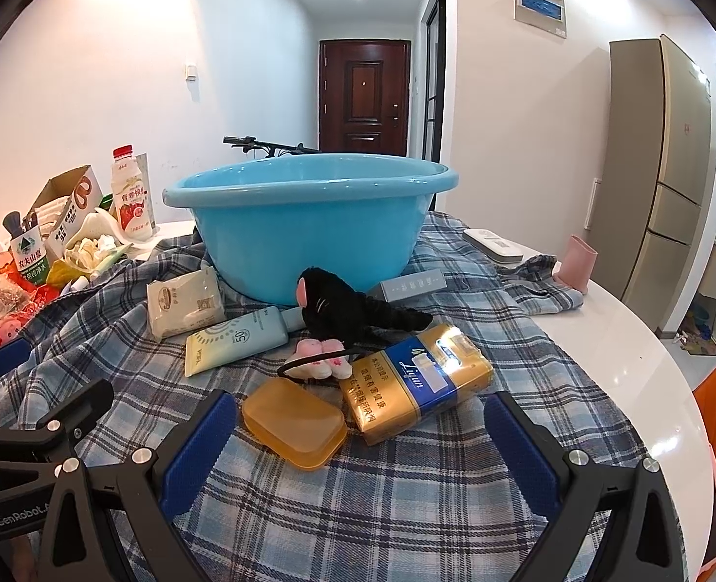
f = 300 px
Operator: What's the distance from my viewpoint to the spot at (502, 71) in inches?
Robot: approximately 41.3 inches
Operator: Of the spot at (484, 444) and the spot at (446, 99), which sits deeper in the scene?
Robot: the spot at (446, 99)
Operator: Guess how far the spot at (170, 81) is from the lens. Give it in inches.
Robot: approximately 33.7 inches
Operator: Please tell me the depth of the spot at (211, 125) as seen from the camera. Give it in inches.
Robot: approximately 49.9 inches
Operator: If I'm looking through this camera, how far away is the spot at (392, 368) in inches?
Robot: approximately 6.9 inches
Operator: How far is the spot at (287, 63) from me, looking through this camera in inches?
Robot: approximately 82.1 inches
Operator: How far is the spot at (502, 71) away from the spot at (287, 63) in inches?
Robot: approximately 77.3 inches
